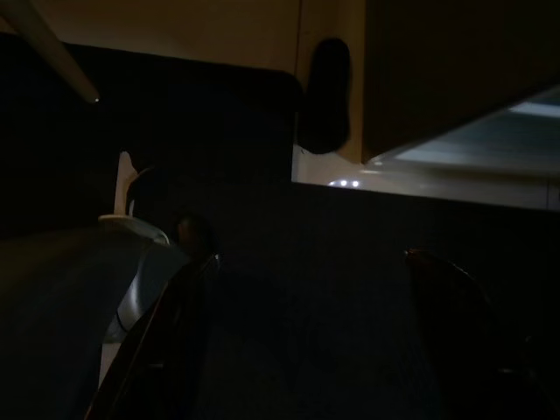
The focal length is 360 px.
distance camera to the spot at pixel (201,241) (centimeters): 62
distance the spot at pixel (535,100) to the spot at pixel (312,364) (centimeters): 55
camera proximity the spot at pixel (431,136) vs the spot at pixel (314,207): spot at pixel (431,136)
